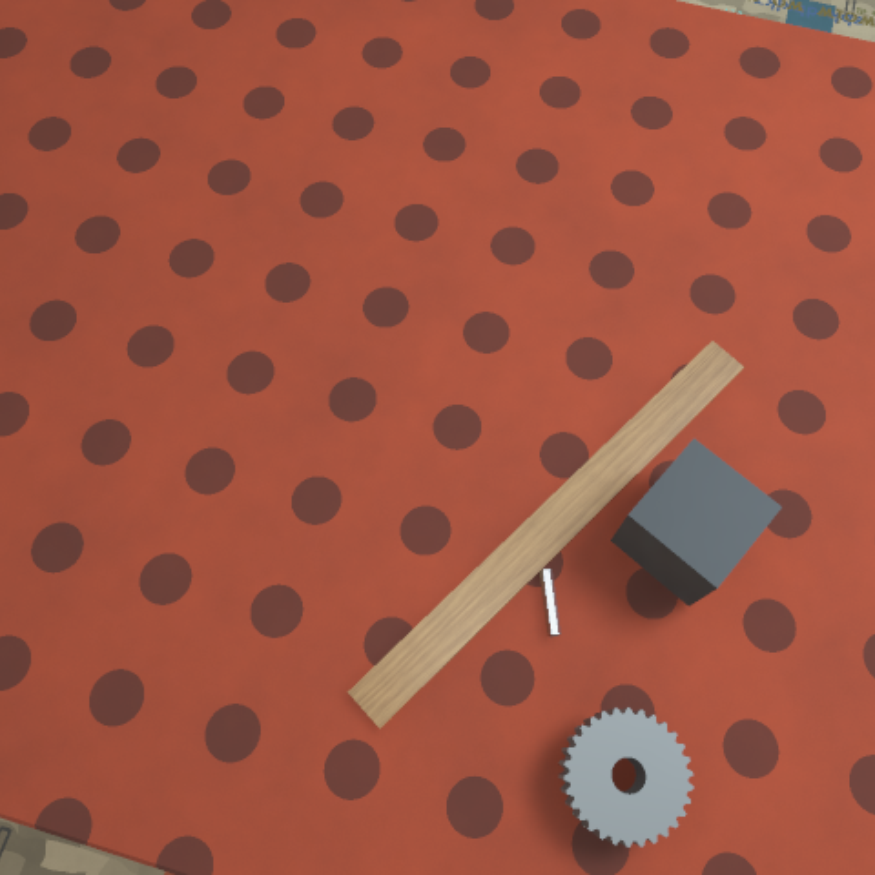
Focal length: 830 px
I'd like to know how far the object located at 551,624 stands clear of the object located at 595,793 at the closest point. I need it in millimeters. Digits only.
38
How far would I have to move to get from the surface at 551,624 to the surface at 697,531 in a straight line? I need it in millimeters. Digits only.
81
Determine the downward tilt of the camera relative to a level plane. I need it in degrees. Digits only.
69
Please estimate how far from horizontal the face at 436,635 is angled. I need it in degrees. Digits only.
0
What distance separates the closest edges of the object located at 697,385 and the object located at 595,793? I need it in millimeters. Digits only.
61
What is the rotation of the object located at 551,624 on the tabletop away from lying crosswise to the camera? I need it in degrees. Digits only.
85
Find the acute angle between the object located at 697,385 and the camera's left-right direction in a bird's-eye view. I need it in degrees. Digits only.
43
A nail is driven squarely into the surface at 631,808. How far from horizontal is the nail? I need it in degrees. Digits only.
90
